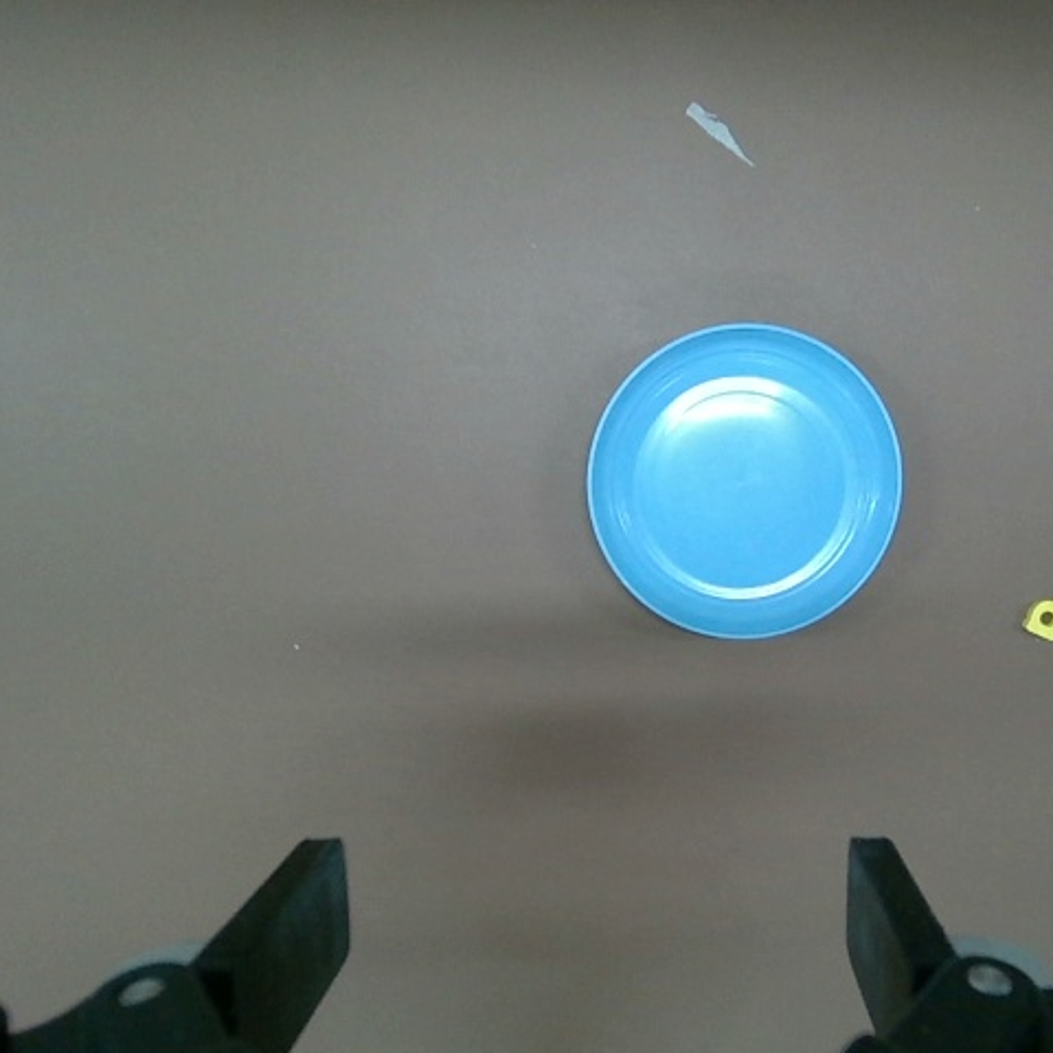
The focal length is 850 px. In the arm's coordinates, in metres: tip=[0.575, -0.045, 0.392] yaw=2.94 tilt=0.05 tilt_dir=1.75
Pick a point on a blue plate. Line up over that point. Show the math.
Blue plate: pixel (746, 450)
Spot straight below the gripper: (626, 553)
Gap right in the image ≈ 0.079 m
Gap up in the image ≈ 0.062 m
Image right, in the arm's axes = (cos(yaw), sin(yaw)) = (cos(2.94), sin(2.94)) = (-0.980, 0.200)
Image up, in the arm's axes = (-sin(yaw), cos(yaw)) = (-0.200, -0.980)
Move = gap right × image right + gap up × image up = 0.079 × (-0.980, 0.200) + 0.062 × (-0.200, -0.980) = (-0.090, -0.045) m
Target = tip + move = (0.575, -0.045) + (-0.090, -0.045) = (0.485, -0.090) m
Length of the move = √((-0.090)² + (-0.045)²) = 0.101 m
Already lined up (within 0.02 m)? 0.101 ≥ 0.02, so no
